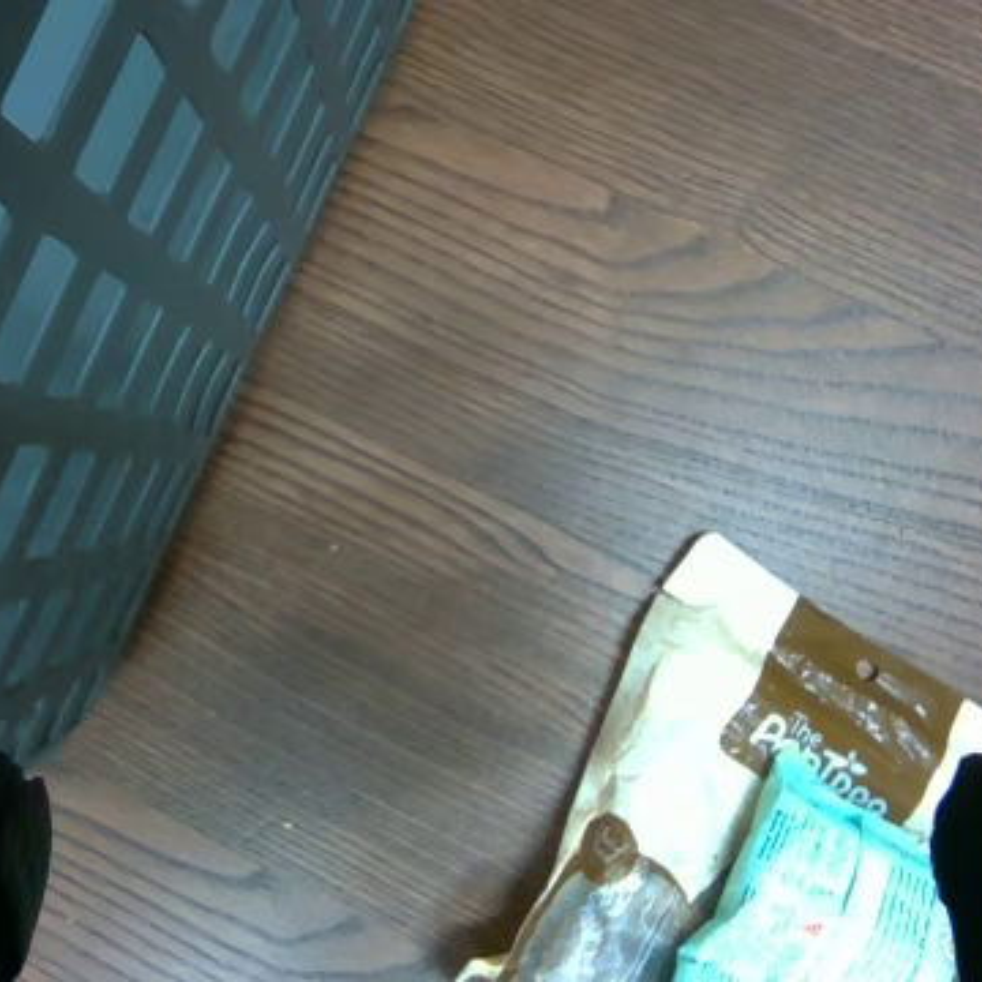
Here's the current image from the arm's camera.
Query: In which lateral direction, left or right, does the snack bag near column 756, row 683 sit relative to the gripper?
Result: right
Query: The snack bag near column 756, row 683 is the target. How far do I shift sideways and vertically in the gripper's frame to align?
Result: 10.4 cm to the right and 12.5 cm down
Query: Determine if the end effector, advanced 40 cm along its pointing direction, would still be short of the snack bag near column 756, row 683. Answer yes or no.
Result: no
